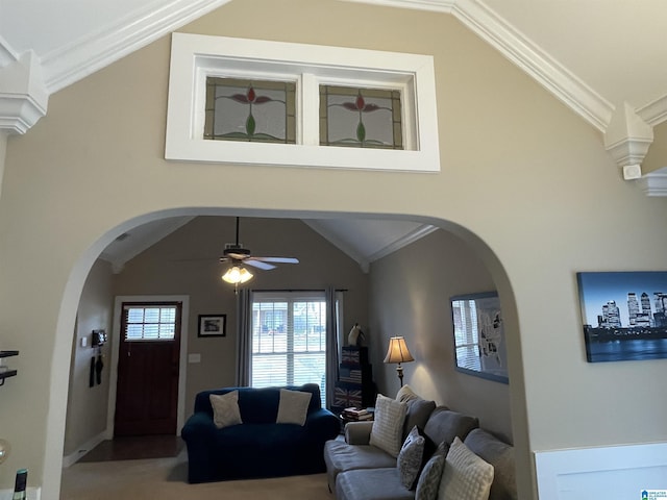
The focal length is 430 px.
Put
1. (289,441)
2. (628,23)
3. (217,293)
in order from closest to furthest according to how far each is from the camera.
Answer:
1. (628,23)
2. (289,441)
3. (217,293)

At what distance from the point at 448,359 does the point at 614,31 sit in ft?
10.3

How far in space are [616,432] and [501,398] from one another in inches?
50.7

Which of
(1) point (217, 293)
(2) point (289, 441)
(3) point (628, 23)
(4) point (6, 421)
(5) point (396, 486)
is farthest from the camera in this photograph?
(1) point (217, 293)

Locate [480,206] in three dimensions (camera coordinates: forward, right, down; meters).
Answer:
(2.17, 0.74, -0.22)

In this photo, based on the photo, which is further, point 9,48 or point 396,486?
point 396,486

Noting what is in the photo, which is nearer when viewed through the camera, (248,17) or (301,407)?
(248,17)

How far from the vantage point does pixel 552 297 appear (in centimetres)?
215

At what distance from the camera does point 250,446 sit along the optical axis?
4734 millimetres

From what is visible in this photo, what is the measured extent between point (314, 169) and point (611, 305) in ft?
5.34

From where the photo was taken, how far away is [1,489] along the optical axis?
1606 millimetres

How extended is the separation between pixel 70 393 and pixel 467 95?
5628 mm

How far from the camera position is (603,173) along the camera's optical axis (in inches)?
92.3

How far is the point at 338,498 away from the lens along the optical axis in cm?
349

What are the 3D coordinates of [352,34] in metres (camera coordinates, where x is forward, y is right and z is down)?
(2.25, 0.10, -1.11)

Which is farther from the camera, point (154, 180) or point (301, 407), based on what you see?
point (301, 407)

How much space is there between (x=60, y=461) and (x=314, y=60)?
209 cm

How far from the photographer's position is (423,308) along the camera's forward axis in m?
4.94

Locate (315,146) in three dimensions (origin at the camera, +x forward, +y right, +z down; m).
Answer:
(2.06, -0.09, -0.49)

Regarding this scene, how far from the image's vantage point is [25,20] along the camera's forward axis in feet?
5.39

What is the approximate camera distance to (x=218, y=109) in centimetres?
212

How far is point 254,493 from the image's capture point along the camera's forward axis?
429cm

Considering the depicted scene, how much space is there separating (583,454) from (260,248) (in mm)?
5791
